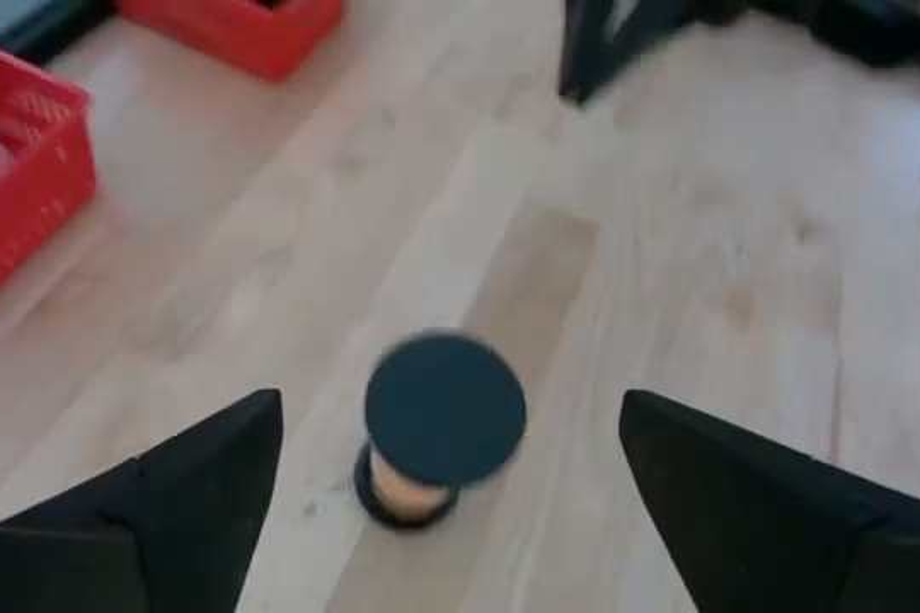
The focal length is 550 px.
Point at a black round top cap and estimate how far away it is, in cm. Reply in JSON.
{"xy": [447, 409], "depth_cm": 15.3}
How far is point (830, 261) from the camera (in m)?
0.326
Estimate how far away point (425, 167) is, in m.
0.330
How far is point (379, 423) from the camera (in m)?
0.150
